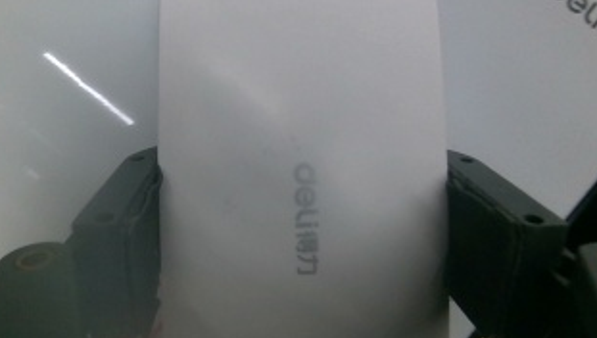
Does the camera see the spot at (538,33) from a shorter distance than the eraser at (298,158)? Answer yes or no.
no
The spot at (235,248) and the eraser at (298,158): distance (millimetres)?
22 millimetres
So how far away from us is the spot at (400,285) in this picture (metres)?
0.088 metres
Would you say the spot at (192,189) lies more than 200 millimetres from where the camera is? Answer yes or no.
no
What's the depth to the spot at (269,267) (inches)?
3.3 inches
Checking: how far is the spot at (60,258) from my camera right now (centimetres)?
6.1 centimetres
